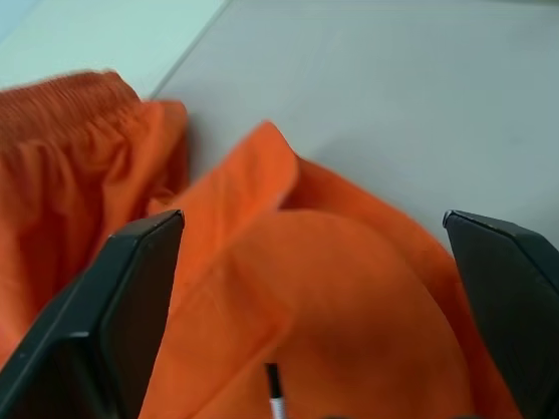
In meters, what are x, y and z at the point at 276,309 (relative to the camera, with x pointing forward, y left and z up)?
(0.111, 0.001, -0.028)

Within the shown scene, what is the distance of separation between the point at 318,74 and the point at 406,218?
12.4 centimetres

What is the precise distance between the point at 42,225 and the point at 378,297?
14.0 centimetres

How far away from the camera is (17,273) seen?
0.501 ft

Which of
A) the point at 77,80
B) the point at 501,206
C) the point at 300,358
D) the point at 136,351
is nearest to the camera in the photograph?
the point at 136,351

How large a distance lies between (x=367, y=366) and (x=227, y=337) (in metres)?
0.040

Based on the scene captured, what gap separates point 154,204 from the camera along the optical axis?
19.2 cm

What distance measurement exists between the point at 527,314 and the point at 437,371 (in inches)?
1.46

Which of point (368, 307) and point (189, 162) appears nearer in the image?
point (368, 307)

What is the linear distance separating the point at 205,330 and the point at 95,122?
5.52 inches

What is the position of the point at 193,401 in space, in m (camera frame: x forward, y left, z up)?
(0.114, 0.025, -0.055)

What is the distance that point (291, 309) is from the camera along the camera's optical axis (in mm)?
109

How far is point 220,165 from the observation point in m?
0.160

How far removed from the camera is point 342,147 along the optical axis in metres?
0.194

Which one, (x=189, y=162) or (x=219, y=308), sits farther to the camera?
(x=189, y=162)

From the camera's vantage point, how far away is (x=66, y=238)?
0.572ft

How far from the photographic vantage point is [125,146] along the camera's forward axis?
20.7cm

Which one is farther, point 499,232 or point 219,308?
point 219,308

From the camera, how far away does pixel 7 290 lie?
0.494 feet

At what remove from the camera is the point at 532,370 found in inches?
2.79

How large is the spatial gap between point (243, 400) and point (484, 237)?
0.073 meters

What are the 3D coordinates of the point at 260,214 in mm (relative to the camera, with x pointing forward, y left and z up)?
(135, 7, -2)

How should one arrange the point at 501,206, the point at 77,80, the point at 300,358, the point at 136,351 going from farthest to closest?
the point at 77,80
the point at 501,206
the point at 300,358
the point at 136,351
